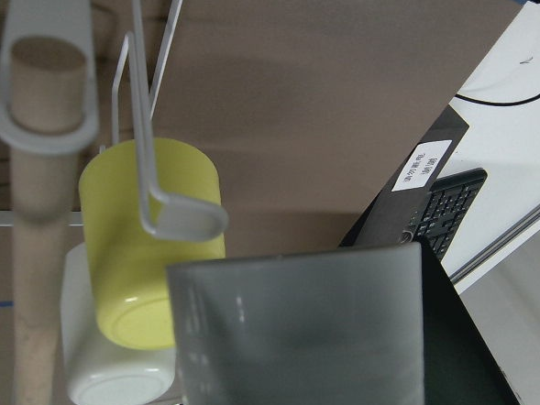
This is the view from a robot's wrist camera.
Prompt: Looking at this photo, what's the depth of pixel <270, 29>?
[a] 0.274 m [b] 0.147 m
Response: [a] 0.274 m

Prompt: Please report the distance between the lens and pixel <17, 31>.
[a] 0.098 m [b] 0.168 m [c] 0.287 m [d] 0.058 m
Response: [a] 0.098 m

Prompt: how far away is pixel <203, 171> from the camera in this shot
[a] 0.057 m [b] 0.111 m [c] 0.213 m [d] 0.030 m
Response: [c] 0.213 m

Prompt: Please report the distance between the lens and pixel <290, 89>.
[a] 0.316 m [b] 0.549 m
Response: [a] 0.316 m

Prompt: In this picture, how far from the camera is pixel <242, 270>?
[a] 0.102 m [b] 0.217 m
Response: [a] 0.102 m

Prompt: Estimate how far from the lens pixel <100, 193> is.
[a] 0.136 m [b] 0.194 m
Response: [b] 0.194 m

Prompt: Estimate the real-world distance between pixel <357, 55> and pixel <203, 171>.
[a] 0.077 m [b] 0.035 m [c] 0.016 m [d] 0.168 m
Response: [d] 0.168 m

